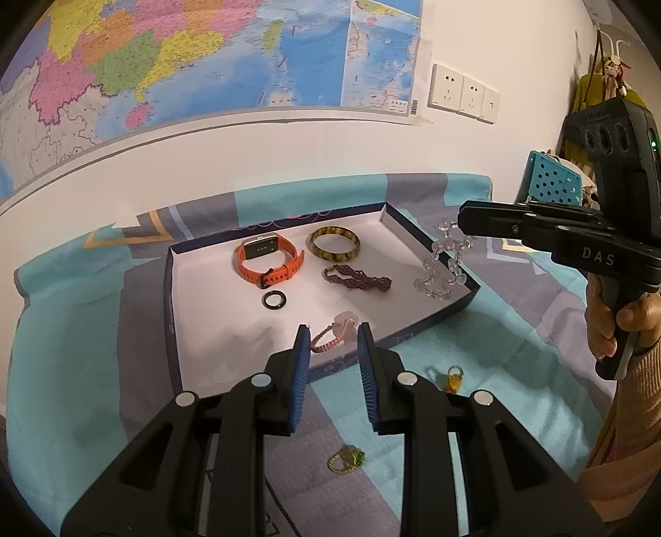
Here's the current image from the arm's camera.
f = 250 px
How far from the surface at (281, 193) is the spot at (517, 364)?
Estimated: 366 mm.
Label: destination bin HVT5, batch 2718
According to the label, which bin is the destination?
The destination bin is HVT5.
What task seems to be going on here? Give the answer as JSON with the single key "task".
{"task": "sorting small accessories into a shallow box with handheld grippers"}
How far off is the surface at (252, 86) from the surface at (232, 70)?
36 mm or so.
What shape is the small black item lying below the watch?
It is a round ring with an open centre.
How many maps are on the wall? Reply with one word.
One
